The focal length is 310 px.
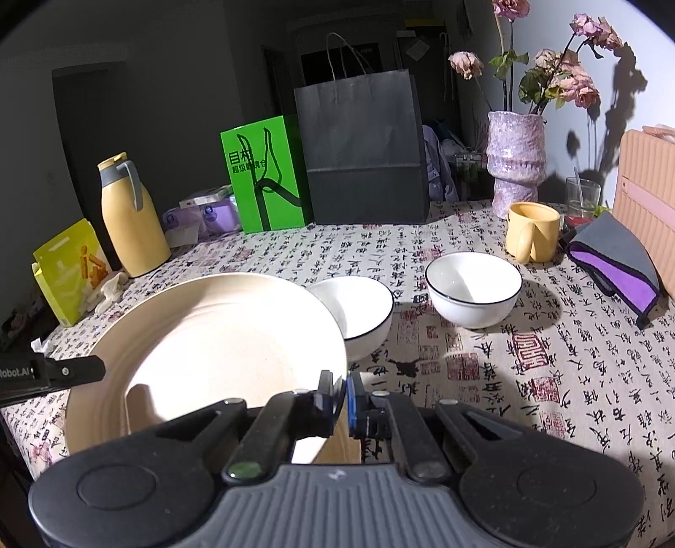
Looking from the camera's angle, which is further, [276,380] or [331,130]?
[331,130]

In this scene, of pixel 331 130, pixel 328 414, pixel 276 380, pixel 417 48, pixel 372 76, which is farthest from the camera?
pixel 417 48

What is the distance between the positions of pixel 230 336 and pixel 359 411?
13.9 cm

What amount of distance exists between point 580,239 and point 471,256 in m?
0.220

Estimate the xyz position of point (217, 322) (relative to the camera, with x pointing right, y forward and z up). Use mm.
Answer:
(-89, 219, -13)

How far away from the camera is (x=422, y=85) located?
2.487 metres

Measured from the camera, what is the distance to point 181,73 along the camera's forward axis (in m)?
2.194

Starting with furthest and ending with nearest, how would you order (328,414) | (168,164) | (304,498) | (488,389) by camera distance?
(168,164)
(488,389)
(328,414)
(304,498)

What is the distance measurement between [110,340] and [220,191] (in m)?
0.679

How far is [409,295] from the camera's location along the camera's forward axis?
0.435 metres

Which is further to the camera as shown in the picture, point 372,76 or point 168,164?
point 168,164

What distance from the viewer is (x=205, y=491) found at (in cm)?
4.7

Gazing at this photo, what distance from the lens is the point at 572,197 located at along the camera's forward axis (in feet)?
1.715

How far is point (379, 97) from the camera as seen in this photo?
1.703 feet

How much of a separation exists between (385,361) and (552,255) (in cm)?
36.4

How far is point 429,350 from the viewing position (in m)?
0.339

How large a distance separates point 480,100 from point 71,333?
8.570 ft

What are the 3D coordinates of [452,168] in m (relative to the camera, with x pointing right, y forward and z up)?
(0.762, 1.868, 0.916)

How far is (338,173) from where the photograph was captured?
643mm

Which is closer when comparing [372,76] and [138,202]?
[372,76]

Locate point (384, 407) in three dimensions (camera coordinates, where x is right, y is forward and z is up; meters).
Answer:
(0.015, 0.099, -0.034)

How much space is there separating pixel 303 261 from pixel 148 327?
1.274 feet

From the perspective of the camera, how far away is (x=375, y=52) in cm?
328.1
